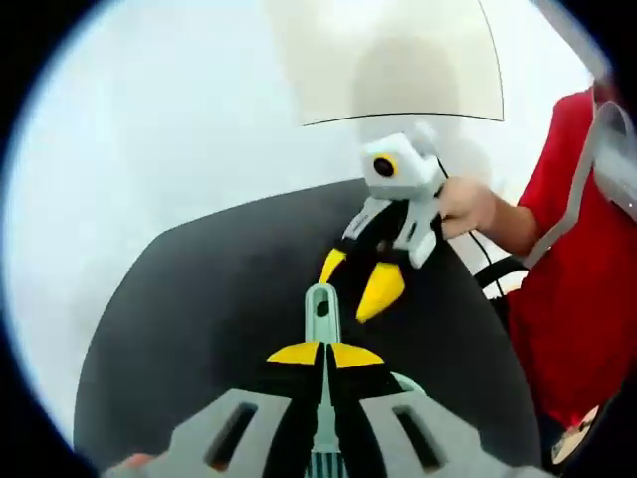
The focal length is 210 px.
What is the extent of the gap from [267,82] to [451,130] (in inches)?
18.23

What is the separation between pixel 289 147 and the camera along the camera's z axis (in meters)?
0.446

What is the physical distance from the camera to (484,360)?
12.6cm

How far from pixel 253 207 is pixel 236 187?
84 millimetres

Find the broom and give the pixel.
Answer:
[320, 309]

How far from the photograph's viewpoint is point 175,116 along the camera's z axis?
0.347 metres

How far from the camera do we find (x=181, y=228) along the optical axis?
487mm

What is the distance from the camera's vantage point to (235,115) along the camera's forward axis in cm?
38.1

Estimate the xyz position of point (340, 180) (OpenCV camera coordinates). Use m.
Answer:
(0.037, -0.156, 0.498)

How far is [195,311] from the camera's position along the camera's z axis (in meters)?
0.241

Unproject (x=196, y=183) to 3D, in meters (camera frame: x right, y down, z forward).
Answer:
(-0.342, -0.162, 0.468)

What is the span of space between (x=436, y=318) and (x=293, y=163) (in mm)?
435

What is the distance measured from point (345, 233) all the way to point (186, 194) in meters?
0.496

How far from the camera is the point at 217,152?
1.408 feet

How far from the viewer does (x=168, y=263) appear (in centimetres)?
35.6

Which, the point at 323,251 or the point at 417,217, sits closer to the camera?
the point at 417,217

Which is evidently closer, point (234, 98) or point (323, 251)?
point (323, 251)
